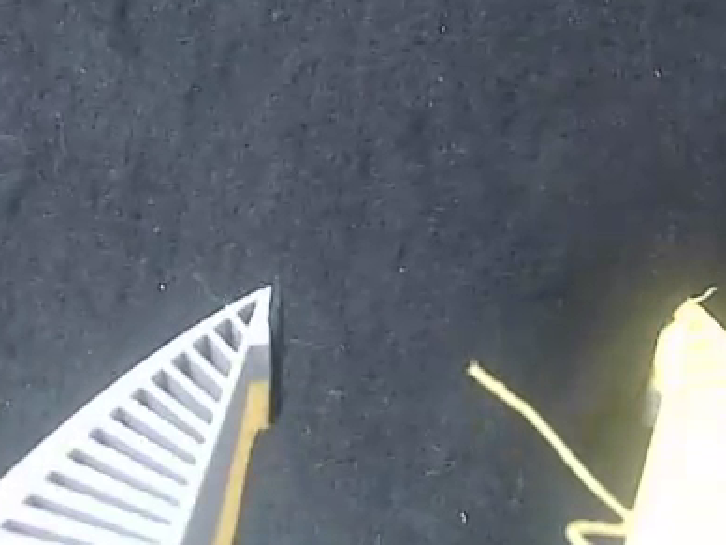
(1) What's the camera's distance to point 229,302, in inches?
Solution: 7.9 inches
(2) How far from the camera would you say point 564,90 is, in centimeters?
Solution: 19.5 centimeters
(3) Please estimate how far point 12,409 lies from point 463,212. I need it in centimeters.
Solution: 11.6 centimeters
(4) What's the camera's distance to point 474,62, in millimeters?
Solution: 198 millimeters
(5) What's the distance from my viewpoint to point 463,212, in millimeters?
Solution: 195 millimeters
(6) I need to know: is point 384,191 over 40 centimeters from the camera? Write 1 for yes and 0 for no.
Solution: 0
